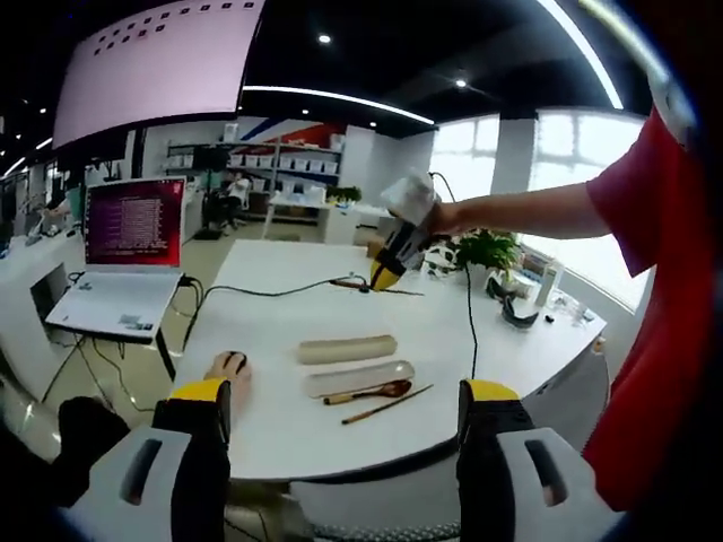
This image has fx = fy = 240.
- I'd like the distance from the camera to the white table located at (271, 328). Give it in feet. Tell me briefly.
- About 1.9 feet.
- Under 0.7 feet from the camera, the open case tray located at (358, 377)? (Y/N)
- N
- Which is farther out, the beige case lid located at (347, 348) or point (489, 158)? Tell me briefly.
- The more distant is point (489, 158).
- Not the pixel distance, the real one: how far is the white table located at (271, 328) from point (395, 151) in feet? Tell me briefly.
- About 22.1 feet.
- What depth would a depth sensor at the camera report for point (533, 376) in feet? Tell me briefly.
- The camera is 1.6 feet from point (533, 376).
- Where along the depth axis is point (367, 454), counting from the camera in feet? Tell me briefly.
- Around 1.0 feet.
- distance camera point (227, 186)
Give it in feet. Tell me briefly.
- Roughly 15.6 feet from the viewpoint.
